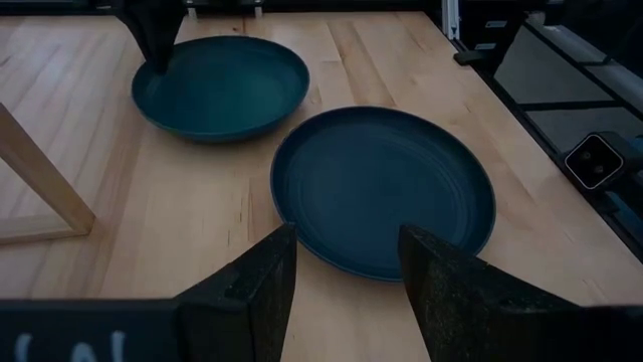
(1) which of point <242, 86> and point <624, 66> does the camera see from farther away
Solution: Point <624, 66>.
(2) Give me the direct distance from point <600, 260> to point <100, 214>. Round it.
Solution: 44 cm.
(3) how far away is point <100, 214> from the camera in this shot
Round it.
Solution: 28 cm.
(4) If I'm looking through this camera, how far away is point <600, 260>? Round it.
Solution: 29 cm.
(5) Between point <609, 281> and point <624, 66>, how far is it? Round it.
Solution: 309 cm.
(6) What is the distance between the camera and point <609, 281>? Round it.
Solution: 27 cm.
